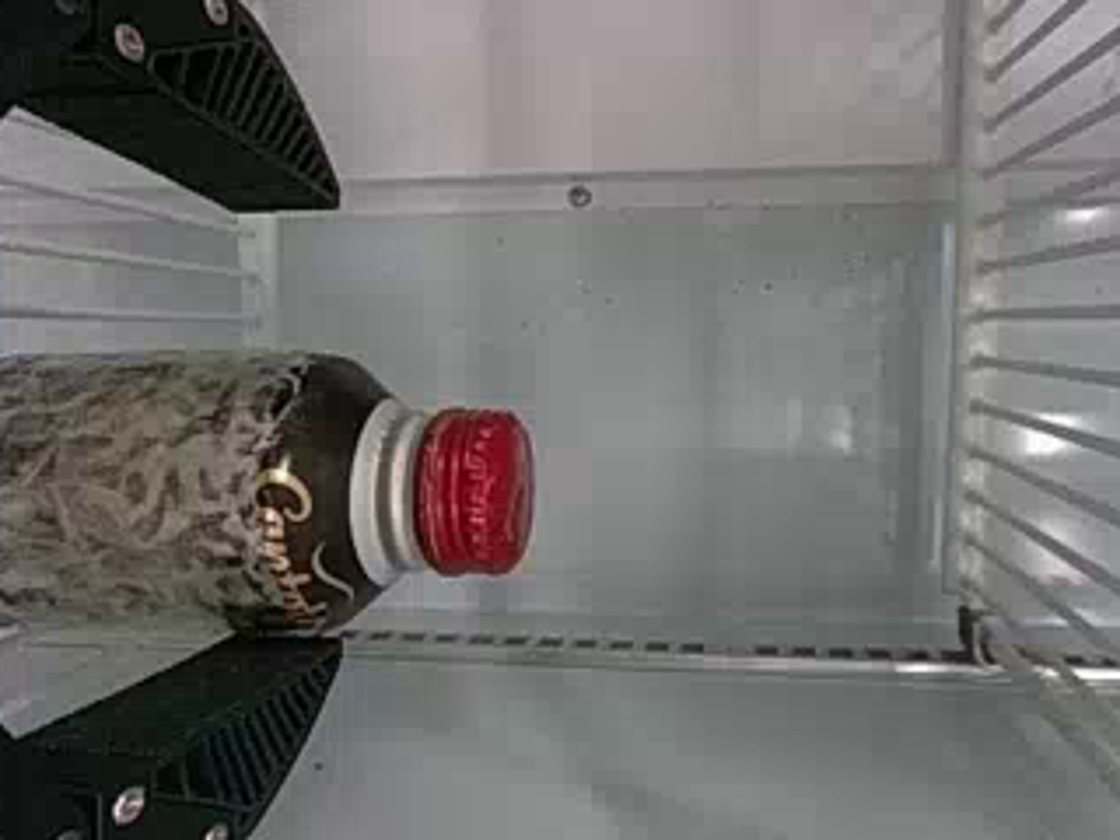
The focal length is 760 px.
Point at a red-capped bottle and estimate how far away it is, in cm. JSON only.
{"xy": [225, 484], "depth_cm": 14.6}
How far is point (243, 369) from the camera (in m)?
0.16
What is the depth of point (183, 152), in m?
0.15
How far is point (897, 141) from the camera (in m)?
0.29
